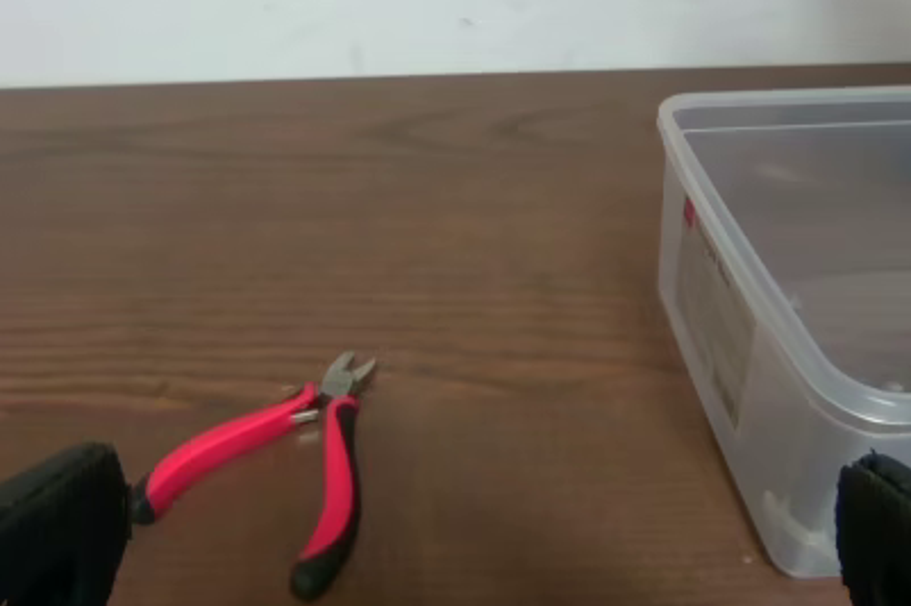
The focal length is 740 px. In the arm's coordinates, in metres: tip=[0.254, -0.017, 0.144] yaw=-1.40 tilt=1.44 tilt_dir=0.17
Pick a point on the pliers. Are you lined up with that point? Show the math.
Pliers: at (246, 432)
Where the gripper would land if it went straight down: below the image
Offset right in the image: about -0.095 m
Offset up in the image: about 0.137 m
Image right, in the arm's axes = (cos(yaw), sin(yaw)) = (cos(-1.40), sin(-1.40)) = (0.170, -0.985)
Image up, in the arm's axes = (-sin(yaw), cos(yaw)) = (0.985, 0.170)
Move = offset right * image right + offset up * image up = -0.095 * (0.170, -0.985) + 0.137 * (0.985, 0.170) = (0.119, 0.117) m
New position = tip + move = (0.254, -0.017) + (0.119, 0.117) = (0.373, 0.100) m
Distance to move = sqrt(0.119^2 + 0.117^2) = 0.167 m
Lined up (within 0.02 m)? 0.167 >= 0.02, so no
